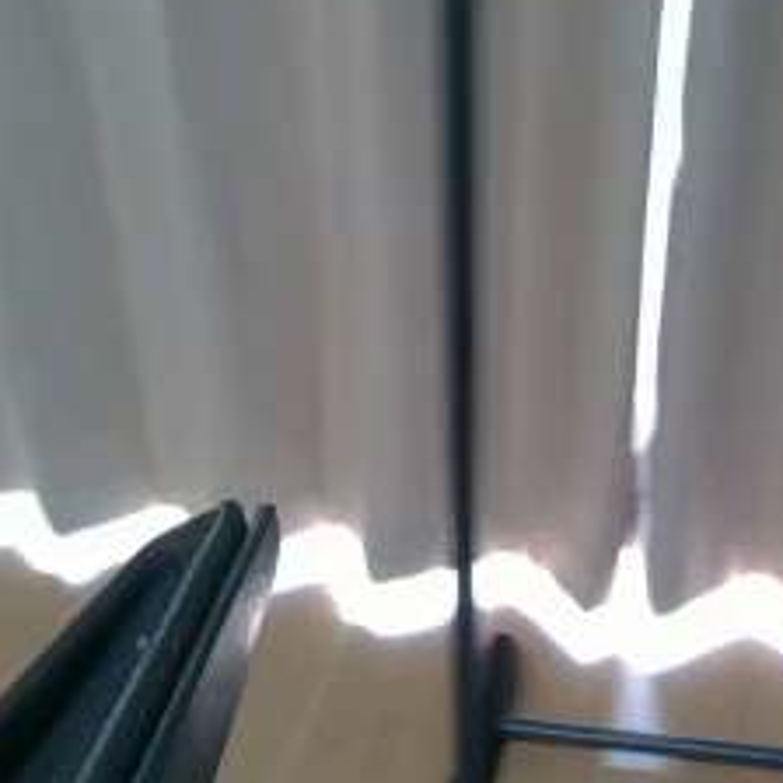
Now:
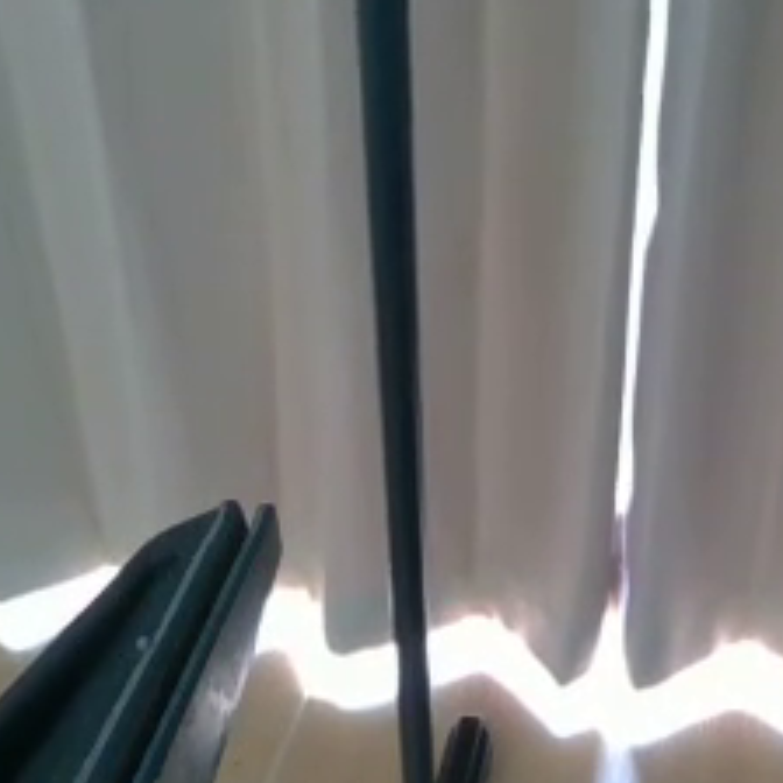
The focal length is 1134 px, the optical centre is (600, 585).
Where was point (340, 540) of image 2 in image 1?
[382, 484]
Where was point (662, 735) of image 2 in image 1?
[678, 655]
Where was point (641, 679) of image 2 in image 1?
[660, 605]
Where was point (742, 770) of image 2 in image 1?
[754, 679]
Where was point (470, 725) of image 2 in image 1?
[503, 641]
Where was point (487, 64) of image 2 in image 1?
[524, 28]
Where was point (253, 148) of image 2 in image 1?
[310, 107]
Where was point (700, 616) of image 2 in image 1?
[714, 548]
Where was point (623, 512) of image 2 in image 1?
[642, 457]
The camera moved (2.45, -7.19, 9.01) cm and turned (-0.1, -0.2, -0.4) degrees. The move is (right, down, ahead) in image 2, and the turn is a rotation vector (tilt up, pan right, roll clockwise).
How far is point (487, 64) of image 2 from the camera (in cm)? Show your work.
In image 1: (524, 28)
Lens distortion: small
With the camera's turn undone = (524, 28) rotated by (0.1, 0.2, 0.4) degrees = (532, 25)
Disparity in x = 532 − 487 = 45 px
Pixels from centre = 532 − 600 = -68 px
Depth = (focal length × move right − pixels from centre × move ahead) ÷ disparity = (1134 × 2.45 − (-68) × 9.01) ÷ 45 = (2778.3 − (-612.68)) ÷ 45 = 3390.98 ÷ 45 = 75.4 cm
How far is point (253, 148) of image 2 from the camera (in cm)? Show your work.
In image 1: (310, 107)
Lens distortion: small
With the camera's turn undone = (310, 107) rotated by (0.1, 0.2, 0.4) degrees = (317, 103)
Disparity in x = 317 − 253 = 64 px
Pixels from centre = 317 − 600 = -283 px
Depth = (focal length × move right − pixels from centre × move ahead) ÷ disparity = (1134 × 2.45 − (-283) × 9.01) ÷ 64 = (2778.3 − (-2549.83)) ÷ 64 = 5328.13 ÷ 64 = 83.3 cm
